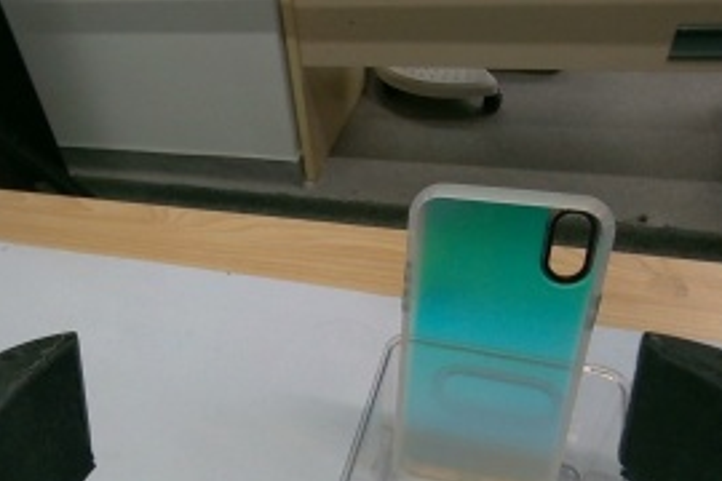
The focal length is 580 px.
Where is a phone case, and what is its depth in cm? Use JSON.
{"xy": [501, 289], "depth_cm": 23.3}
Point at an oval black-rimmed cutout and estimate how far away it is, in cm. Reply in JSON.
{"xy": [562, 236], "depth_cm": 22.0}
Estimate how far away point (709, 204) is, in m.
1.384
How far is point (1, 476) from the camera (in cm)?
6.6
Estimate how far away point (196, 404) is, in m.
0.344
